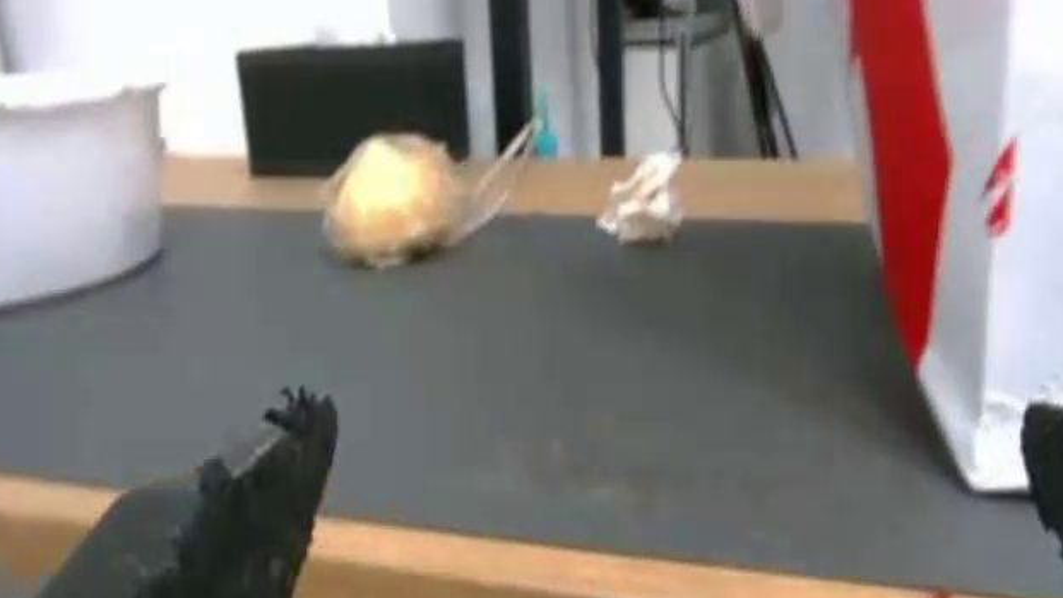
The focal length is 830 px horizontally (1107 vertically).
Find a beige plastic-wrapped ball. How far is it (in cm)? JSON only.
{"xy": [394, 204], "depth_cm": 53.5}
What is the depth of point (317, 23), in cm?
95.5
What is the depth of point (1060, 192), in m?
0.255
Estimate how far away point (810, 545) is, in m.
0.266
